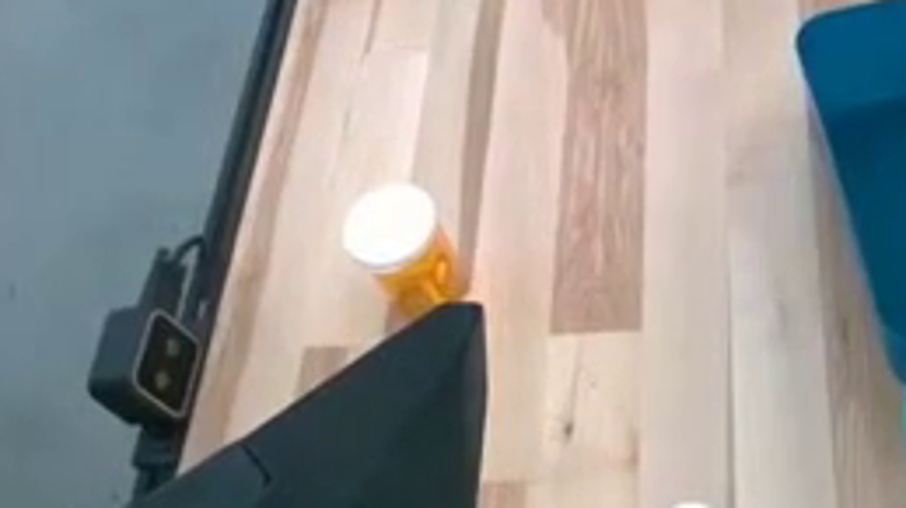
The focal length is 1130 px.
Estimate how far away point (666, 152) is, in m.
0.62
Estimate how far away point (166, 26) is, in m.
2.09
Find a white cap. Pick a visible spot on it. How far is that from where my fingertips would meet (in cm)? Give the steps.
Where the fingertips would meet: pixel (718, 355), depth ≈ 10.9 cm
White cap: pixel (397, 215), depth ≈ 54.9 cm
Ahead = object depth - fingertip depth = 54.9 - 10.9 = 44.0 cm
Right of the fingertips ≈ -11.3 cm
Down from the fingertips ≈ 0.7 cm
Distance = √(ahead² + right² + down²) = √(44.0² + (-11.3)² + 0.7²) = 45.4 cm
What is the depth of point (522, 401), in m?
0.55
